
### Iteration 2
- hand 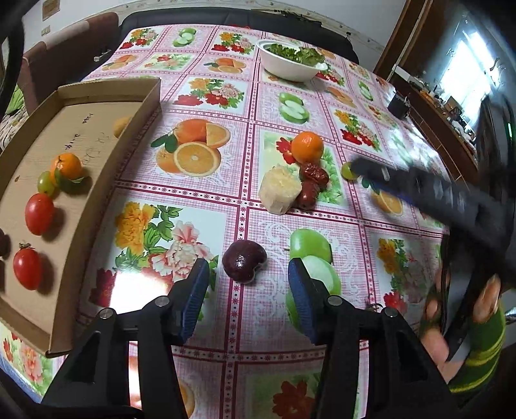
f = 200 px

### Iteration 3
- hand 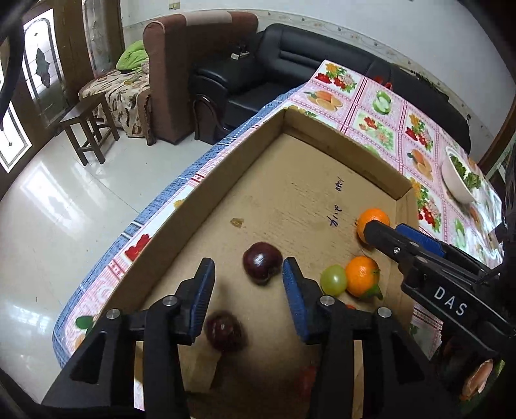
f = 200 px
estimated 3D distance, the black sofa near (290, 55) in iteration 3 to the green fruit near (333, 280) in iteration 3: 59.9 inches
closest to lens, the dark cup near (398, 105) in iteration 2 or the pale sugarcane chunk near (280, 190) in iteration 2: The pale sugarcane chunk
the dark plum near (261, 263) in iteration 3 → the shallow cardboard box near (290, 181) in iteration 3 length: 4.2 inches
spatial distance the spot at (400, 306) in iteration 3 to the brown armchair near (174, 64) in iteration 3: 51.7 inches
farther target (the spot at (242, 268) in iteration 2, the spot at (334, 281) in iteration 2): The spot at (334, 281) in iteration 2
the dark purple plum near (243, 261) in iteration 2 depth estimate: 4.9 inches
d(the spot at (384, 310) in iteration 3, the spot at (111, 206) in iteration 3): 54.1 inches
